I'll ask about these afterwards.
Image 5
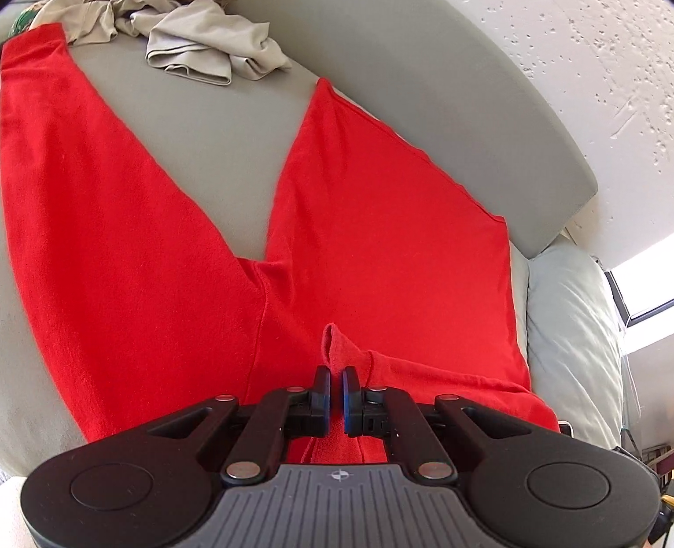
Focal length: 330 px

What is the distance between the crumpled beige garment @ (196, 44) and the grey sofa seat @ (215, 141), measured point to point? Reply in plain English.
Around 16.5 cm.
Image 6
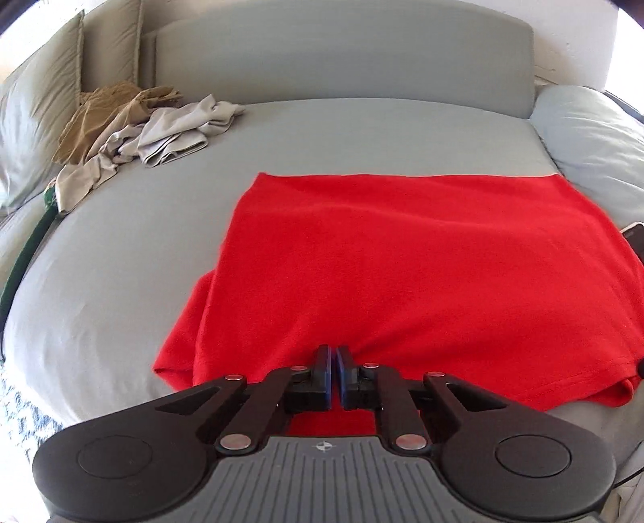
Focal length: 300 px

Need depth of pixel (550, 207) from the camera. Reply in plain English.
Roughly 25.9 cm.
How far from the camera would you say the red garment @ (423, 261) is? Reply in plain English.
The depth is 19.7 cm.
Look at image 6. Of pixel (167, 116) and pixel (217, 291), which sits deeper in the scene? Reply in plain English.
I think pixel (167, 116).
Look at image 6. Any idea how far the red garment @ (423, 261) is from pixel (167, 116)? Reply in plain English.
It comes to 48.0 cm.
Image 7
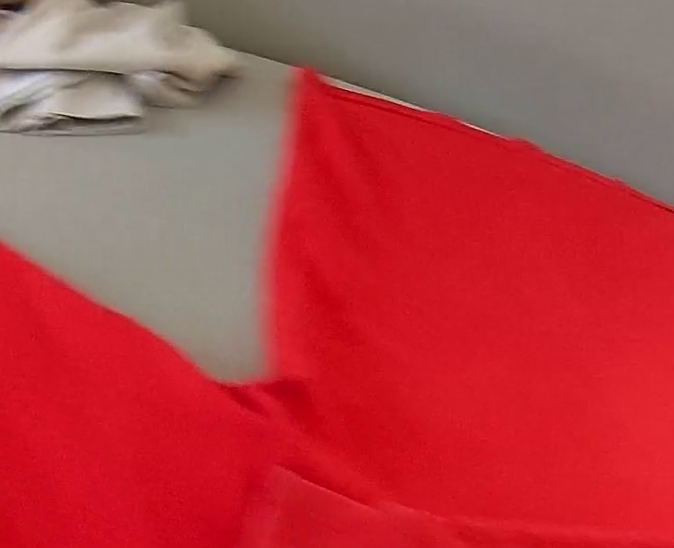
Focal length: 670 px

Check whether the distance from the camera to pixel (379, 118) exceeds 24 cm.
yes
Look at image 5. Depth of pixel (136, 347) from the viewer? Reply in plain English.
Estimated at 13.4 cm.
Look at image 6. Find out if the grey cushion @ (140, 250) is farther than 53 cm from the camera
no
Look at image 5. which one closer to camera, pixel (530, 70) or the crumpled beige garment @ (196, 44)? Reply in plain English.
Going with the crumpled beige garment @ (196, 44).
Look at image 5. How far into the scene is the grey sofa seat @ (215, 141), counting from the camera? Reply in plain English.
I'd say 26.2 cm.
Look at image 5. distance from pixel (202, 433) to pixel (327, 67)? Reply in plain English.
Estimated: 55.6 cm.
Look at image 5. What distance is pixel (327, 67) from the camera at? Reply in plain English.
Pixel (327, 67) sits about 47.0 cm away.
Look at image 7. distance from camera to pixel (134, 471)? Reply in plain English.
The depth is 20.3 cm.
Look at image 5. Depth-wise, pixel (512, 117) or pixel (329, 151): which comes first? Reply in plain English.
Pixel (329, 151) is closer.
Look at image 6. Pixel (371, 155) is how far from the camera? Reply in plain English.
Around 34.0 cm.
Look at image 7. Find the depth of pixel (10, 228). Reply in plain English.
The camera is 31.8 cm from pixel (10, 228).
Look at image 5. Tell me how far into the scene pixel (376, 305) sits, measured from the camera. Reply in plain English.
Approximately 27.3 cm.
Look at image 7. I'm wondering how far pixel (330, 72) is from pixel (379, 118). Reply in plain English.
About 12.1 cm apart.
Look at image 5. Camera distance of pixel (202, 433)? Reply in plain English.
6.9 cm, roughly.
